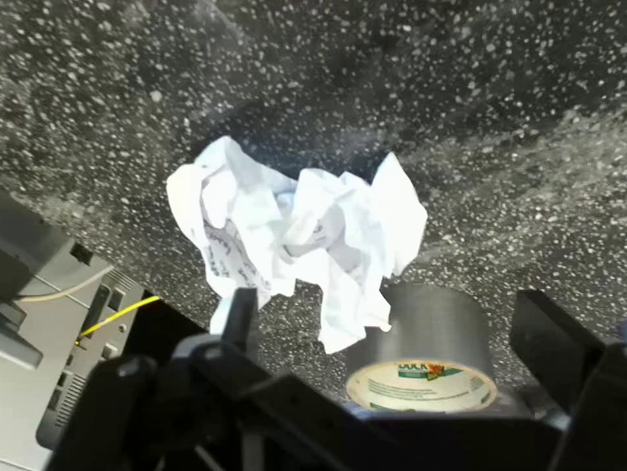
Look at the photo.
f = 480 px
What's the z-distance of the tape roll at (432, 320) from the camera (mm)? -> 265 mm
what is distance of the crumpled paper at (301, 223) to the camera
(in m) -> 0.191 m
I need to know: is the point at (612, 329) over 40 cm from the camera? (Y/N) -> N
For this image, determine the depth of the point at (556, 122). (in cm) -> 19.1 cm
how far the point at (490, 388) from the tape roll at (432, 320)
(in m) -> 0.048 m
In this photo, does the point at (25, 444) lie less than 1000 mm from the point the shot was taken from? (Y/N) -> Y
